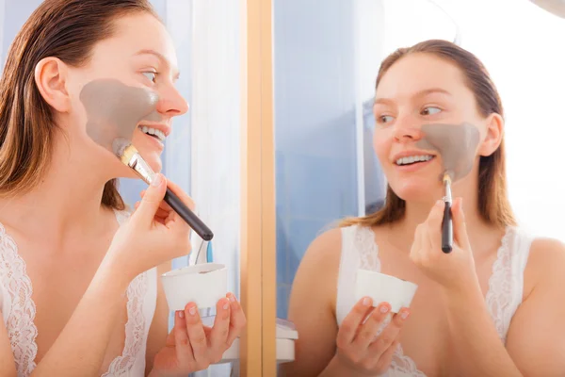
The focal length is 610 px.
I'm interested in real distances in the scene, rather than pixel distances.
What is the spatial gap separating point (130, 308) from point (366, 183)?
0.42m

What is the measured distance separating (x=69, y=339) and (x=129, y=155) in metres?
0.26

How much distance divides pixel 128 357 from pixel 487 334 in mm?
531

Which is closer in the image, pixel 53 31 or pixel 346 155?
pixel 53 31

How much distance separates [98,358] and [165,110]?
1.19ft

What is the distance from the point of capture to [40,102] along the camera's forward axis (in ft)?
2.74

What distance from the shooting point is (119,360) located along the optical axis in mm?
853

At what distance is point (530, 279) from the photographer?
3.07ft

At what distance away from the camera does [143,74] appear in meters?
0.88

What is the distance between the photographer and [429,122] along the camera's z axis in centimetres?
97

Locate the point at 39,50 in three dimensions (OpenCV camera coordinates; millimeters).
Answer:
(-336, -191, 836)

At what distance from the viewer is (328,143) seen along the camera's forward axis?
102cm

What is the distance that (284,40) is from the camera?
1025mm

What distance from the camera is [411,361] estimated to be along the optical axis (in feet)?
3.04

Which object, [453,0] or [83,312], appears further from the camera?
[453,0]

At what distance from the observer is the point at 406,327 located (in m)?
0.94

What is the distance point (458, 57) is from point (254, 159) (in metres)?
0.38

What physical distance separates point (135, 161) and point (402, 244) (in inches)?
17.1

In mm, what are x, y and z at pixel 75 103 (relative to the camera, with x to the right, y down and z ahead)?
(-287, -118, 842)

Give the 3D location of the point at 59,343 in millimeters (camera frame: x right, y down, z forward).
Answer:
(-282, 196, 768)

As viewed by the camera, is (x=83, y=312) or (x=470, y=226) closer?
(x=83, y=312)
